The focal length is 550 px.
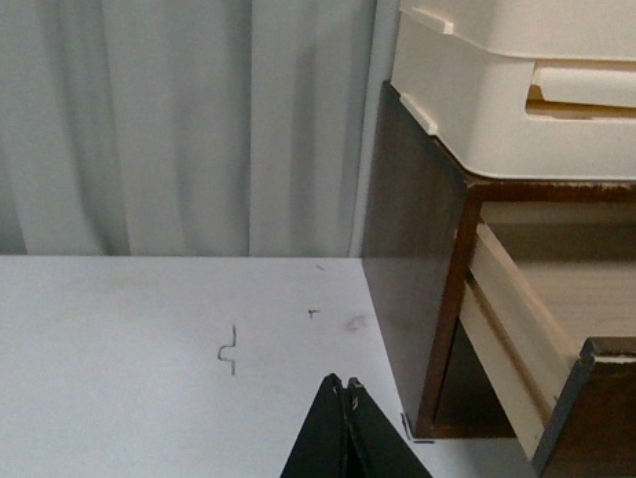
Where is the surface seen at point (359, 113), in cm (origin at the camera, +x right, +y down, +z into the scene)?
(4.3, -12.9, 58.2)

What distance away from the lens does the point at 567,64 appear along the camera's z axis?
1.011 ft

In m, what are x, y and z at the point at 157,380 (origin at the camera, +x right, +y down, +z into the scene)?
(-0.140, 0.124, 0.466)

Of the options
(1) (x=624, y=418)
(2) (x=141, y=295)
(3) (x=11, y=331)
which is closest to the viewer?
(1) (x=624, y=418)

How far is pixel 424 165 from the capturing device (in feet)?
1.330

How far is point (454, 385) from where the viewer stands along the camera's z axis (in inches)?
15.47

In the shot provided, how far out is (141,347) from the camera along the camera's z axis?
19.87 inches

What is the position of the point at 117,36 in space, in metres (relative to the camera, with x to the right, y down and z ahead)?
(-0.190, -0.191, 0.515)

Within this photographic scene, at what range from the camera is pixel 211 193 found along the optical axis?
0.611m

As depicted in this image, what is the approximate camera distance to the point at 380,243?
1.839 feet

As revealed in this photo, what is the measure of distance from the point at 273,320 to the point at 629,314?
313 mm

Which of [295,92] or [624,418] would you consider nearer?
[624,418]

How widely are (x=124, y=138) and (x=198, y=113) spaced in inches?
3.24

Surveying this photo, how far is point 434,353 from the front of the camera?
1.236 feet

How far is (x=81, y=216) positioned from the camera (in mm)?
605

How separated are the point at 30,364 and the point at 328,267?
0.337 meters

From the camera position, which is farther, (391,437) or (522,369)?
(522,369)

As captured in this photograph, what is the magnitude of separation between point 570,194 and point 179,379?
33.6cm

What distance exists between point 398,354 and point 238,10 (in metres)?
0.351

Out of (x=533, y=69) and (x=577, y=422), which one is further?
(x=533, y=69)

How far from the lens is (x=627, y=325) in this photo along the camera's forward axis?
14.55 inches

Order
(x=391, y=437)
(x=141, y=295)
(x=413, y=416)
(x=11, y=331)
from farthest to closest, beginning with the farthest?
(x=141, y=295), (x=11, y=331), (x=413, y=416), (x=391, y=437)

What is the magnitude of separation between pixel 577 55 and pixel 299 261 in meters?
0.414
